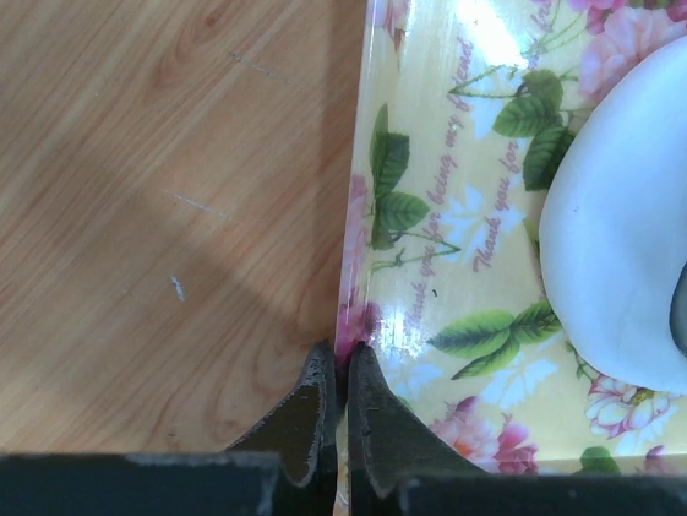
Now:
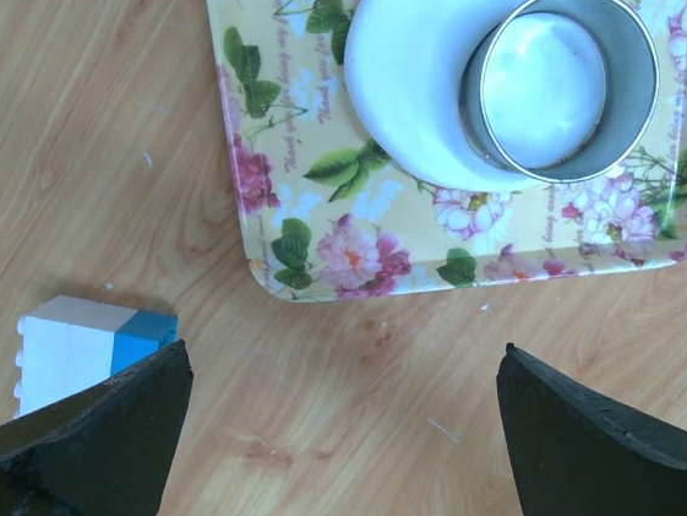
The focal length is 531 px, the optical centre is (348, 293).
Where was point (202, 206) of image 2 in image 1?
[257, 366]
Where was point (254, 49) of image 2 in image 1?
[402, 141]
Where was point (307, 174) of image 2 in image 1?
[433, 340]
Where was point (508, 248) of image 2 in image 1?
[657, 449]
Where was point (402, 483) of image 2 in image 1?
out of view
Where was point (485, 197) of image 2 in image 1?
[653, 392]
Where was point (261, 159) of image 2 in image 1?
[370, 312]
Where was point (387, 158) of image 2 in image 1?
[552, 331]
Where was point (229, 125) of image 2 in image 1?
[350, 278]
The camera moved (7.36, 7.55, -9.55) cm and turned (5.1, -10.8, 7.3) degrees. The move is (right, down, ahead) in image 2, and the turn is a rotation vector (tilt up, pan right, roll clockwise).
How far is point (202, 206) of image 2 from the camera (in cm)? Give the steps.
Same point in image 1: (257, 366)
Lens distortion: small
Corrected for the turn = (257, 366) rotated by (-5.1, 10.8, -7.3) degrees = (370, 418)
Parallax in y = 418 - 206 = 212 px
Pixels from centre = 418 - 293 = 125 px
Depth = (focal length * move down - pixels from centre * move ahead) / parallax = (531 * 7.55 - 125 * (-9.55)) / 212 = (4009.05 - (-1193.75)) / 212 = 5202.8 / 212 = 24.5 cm
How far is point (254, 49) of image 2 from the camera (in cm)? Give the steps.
Same point in image 1: (402, 141)
Lens distortion: small
Corrected for the turn = (402, 141) rotated by (-5.1, 10.8, -7.3) degrees = (486, 175)
Parallax in x = 486 - 254 = 232 px
Pixels from centre = 486 - 348 = 138 px
Depth = (focal length * move right - pixels from centre * move ahead) / parallax = (531 * 7.36 - 138 * (-9.55)) / 232 = (3908.16 - (-1317.9)) / 232 = 5226.06 / 232 = 22.5 cm
